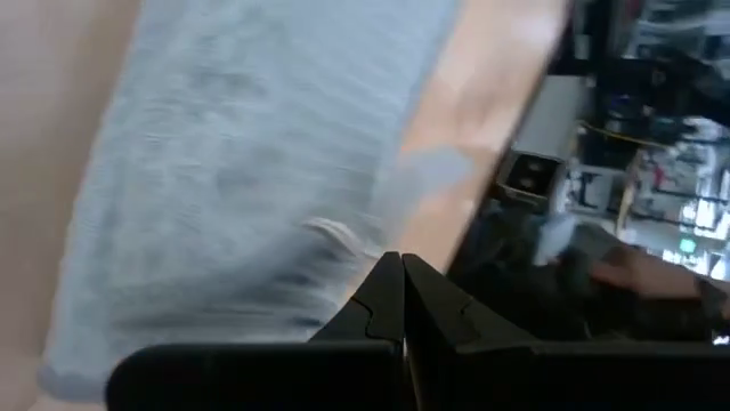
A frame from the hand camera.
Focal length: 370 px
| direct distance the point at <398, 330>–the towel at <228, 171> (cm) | 8.5 |
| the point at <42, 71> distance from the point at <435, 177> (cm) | 20.1 |
